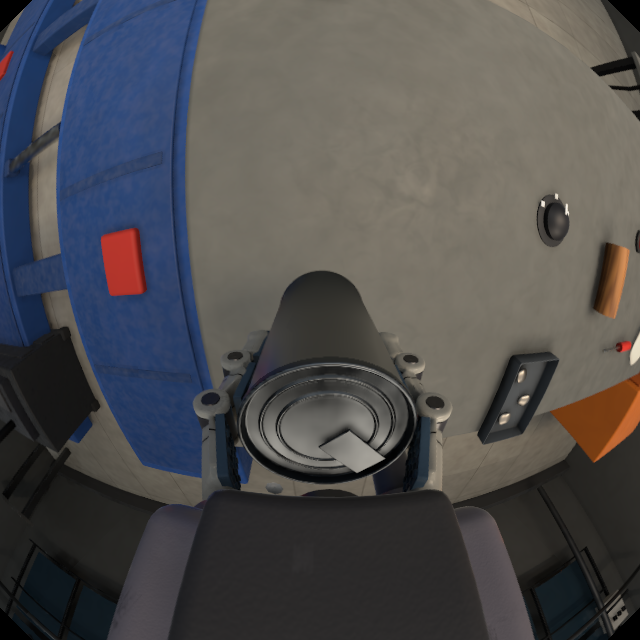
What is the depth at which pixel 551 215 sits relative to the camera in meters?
0.282

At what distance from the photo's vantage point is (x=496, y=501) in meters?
2.098

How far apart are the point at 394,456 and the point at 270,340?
0.220 feet

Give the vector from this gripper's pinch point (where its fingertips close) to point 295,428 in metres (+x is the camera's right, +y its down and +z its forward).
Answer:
(-0.010, 0.014, -0.055)

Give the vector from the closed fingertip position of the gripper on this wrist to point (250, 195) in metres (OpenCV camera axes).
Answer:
(-0.091, -0.182, 0.160)

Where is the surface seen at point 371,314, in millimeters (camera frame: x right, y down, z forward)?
(74, -8, 365)

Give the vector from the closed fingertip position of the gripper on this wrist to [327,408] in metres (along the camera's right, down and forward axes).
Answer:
(0.001, 0.005, -0.059)

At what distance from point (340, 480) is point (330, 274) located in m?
0.125

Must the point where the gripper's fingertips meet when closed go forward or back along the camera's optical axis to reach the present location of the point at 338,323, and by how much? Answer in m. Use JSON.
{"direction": "back", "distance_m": 0.043}

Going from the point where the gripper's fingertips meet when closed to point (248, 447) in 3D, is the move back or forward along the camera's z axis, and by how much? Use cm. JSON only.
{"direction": "back", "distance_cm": 5.5}

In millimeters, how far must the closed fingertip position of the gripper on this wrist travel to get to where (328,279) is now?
52

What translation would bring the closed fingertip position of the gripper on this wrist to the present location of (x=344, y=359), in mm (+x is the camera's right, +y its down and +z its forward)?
(5, -12, -68)

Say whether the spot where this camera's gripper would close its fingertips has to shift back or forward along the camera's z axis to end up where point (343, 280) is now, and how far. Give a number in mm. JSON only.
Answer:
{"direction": "forward", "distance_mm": 31}

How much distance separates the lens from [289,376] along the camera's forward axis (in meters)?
0.075

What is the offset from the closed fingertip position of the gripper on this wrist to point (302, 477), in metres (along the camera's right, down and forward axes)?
(-0.009, 0.041, -0.046)

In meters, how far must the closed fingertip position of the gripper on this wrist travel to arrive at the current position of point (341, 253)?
0.224

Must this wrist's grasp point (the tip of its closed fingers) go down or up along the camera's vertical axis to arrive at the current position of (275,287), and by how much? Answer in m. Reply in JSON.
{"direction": "up", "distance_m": 0.067}

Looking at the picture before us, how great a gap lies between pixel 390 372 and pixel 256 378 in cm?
4.2

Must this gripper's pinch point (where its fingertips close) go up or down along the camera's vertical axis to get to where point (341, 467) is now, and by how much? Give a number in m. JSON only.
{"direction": "down", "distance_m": 0.036}

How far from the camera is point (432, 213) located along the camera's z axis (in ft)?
1.018
